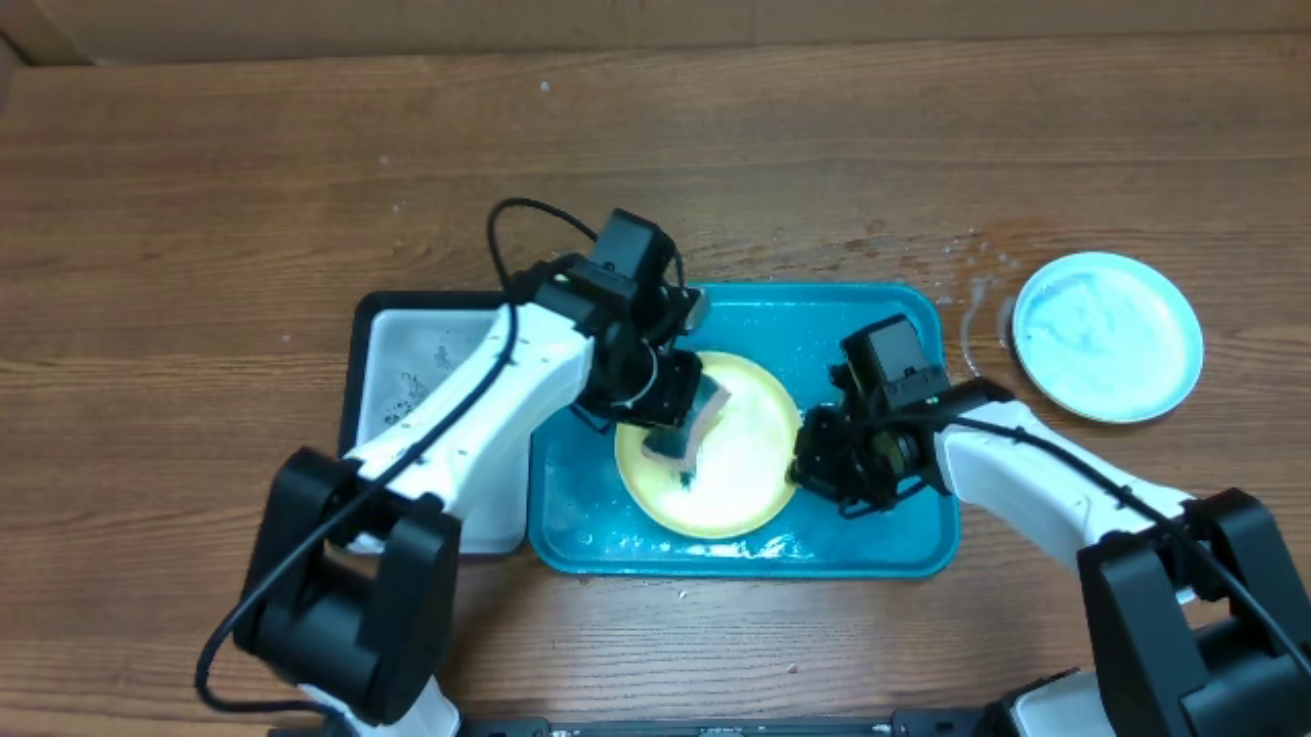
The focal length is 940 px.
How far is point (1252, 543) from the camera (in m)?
0.448
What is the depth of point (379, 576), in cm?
44.3
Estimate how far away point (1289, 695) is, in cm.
43.9
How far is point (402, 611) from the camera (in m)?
0.443
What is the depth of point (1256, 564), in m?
0.447
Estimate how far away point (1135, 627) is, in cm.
43.9
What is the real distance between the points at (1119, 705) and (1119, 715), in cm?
0.8
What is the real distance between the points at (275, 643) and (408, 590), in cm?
8.4
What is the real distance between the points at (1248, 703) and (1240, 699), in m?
0.004
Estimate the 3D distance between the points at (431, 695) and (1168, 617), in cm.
44.0
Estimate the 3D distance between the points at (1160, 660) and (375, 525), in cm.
38.6
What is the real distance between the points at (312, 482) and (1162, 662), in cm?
41.1
